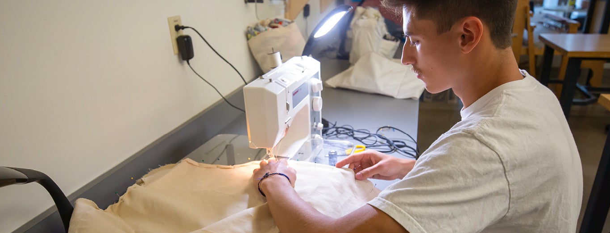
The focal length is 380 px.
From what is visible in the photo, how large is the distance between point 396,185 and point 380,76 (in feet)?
4.55

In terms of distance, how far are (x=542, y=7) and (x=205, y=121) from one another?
4.65m

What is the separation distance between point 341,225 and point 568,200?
1.46 feet

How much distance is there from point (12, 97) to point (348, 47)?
230cm

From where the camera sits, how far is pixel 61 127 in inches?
36.9

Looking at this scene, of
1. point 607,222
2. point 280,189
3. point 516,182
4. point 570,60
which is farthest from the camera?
point 570,60

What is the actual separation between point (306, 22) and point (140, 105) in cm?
171

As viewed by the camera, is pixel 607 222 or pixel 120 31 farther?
pixel 607 222

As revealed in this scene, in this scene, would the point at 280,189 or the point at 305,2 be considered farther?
the point at 305,2

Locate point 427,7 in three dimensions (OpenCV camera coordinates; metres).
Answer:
(0.24, -0.21, 0.73)

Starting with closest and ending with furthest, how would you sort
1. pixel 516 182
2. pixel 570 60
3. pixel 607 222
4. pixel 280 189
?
pixel 516 182 → pixel 280 189 → pixel 607 222 → pixel 570 60

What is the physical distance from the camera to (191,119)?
4.70 ft

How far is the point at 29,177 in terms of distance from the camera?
0.71 meters

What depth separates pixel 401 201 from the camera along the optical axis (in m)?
0.63

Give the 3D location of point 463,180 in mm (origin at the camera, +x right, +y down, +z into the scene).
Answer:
(261, 105, 620)

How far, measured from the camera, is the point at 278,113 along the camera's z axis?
102 centimetres

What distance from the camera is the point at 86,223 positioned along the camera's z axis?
0.80 metres

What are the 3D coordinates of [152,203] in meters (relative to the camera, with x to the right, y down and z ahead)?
(-0.37, 0.21, 0.92)

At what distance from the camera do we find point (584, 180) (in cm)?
246

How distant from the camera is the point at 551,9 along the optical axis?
437 centimetres

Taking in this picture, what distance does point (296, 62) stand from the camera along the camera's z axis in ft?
4.07

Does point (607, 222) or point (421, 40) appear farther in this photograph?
point (607, 222)

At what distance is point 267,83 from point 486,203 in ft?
1.99
